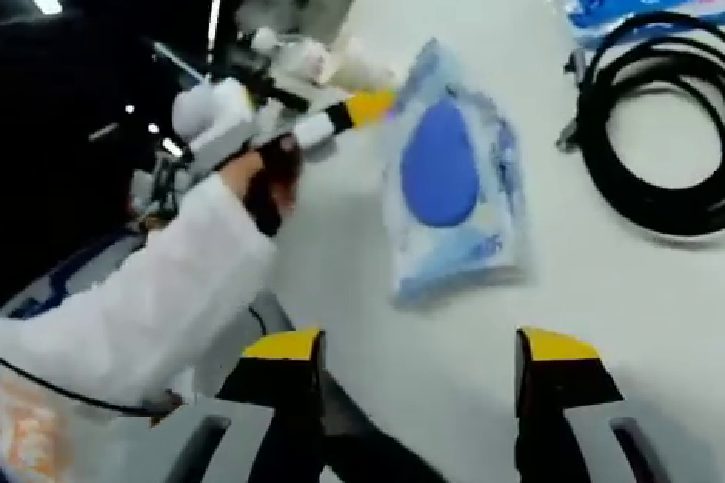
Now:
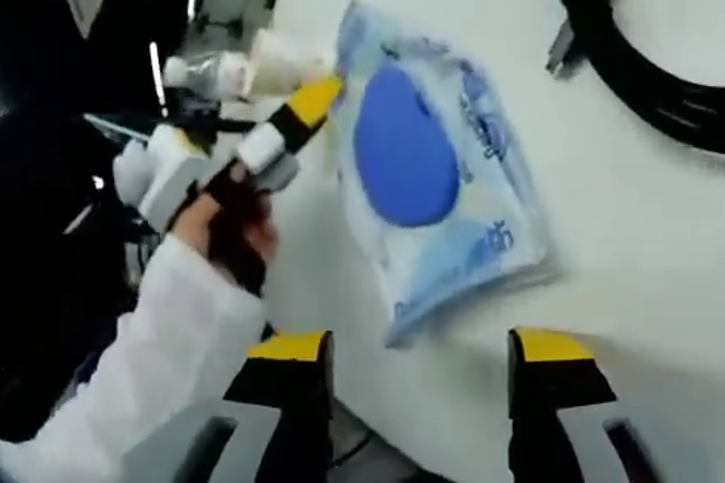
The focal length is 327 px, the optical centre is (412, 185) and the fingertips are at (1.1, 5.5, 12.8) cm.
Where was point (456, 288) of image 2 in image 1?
[450, 271]
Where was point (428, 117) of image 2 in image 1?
[467, 150]
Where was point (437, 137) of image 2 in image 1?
[469, 166]
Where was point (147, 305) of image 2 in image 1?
[184, 228]
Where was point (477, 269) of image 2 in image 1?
[471, 263]
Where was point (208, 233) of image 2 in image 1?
[248, 184]
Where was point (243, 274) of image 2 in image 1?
[264, 224]
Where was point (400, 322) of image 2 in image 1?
[404, 290]
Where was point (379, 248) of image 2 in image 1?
[402, 236]
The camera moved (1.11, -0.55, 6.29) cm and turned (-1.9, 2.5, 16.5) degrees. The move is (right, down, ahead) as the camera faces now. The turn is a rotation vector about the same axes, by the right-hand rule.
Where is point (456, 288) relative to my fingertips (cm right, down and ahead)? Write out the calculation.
Match in image 1: (450, 271)
Lens distortion: small
Corrected for the turn = (450, 271) rotated by (1.9, -2.5, -16.5) degrees = (457, 247)
Disparity in y = 247 - 288 = -41 px
Pixels from centre = 247 - 185 = 62 px
Depth = (focal length * move down - pixels from centre * move ahead) / disparity = (327 * (-0.55) - 62 * 6.29) / (-41) = (-179.85 - 389.98) / (-41) = -569.83 / (-41) = 13.9 cm
Right of the camera ≈ 2.0 cm
Down from the camera ≈ 4.6 cm
Offset = (right, down, depth) - fingertips = (2.0, 4.6, 13.9) - (1.1, 5.5, 12.8) = (0.9, -0.9, 1.1) cm
Would closing now pinch that exact spot? maybe
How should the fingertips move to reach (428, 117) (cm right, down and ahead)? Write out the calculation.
Match in image 1: (467, 150)
Lens distortion: small
Corrected for the turn = (467, 150) rotated by (1.9, -2.5, -16.5) degrees = (439, 127)
Disparity in x = 439 - 428 = 11 px
Pixels from centre = 439 - 412 = 27 px
Depth = (focal length * move right - pixels from centre * move ahead) / disparity = (327 * 1.11 - 27 * 6.29) / 11 = (362.97 - 169.83) / 11 = 193.14 / 11 = 17.6 cm
Right of the camera = (x - centre x) * depth / focal length = (428 - 412) * 17.6 / 327 = 0.9 cm
Down from the camera = (y - centre y) * depth / focal length = (117 - 185) * 17.6 / 327 = -3.7 cm
Offset = (right, down, depth) - fingertips = (0.9, -3.7, 17.6) - (1.1, 5.5, 12.8) = (-0.2, -9.2, 4.8) cm
Would closing now pinch that exact spot? no
